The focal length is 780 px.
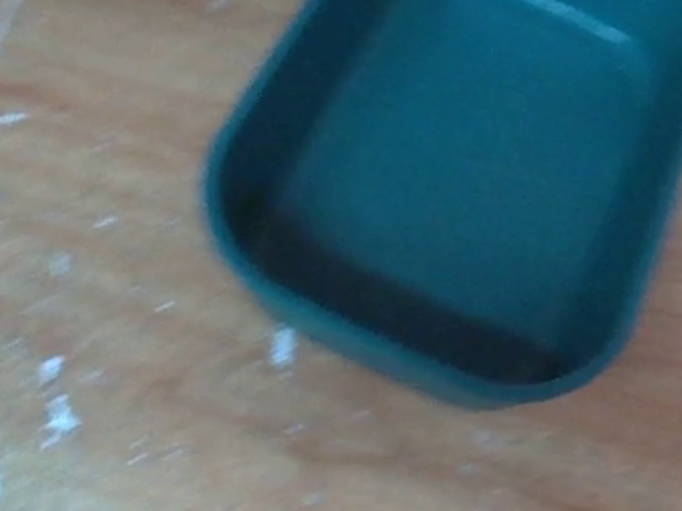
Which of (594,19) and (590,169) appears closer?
(590,169)

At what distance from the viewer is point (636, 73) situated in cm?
39.0

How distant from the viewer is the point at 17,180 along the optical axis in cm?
35.1

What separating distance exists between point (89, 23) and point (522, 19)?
213 millimetres

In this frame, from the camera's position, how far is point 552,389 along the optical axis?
25.3 centimetres

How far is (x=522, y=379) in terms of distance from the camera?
31.8 centimetres

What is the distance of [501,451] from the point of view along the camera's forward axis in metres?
0.309

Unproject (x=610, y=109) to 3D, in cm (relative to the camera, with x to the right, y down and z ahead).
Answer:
(13.4, -7.3, 38.0)

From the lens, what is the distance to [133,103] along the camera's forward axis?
1.214 ft

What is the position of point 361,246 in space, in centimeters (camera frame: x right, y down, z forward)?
(0.9, -0.4, 34.2)

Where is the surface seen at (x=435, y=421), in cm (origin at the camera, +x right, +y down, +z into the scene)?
(3.9, 6.7, 31.4)

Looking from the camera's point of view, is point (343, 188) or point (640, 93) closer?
point (343, 188)

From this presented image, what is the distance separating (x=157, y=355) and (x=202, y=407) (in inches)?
1.12

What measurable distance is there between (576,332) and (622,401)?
38 mm

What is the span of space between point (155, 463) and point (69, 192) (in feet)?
0.411

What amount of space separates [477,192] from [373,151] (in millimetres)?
51

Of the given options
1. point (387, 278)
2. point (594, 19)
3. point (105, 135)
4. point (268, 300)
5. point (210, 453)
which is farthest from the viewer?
point (594, 19)

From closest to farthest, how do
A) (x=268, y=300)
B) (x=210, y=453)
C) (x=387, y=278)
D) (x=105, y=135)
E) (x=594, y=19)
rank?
(x=268, y=300)
(x=210, y=453)
(x=387, y=278)
(x=105, y=135)
(x=594, y=19)

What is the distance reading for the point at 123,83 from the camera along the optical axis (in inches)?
14.75

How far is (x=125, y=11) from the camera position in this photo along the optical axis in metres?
0.392

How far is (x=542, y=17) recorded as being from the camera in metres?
0.401

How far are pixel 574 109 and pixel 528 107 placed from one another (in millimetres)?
24

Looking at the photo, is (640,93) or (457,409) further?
(640,93)
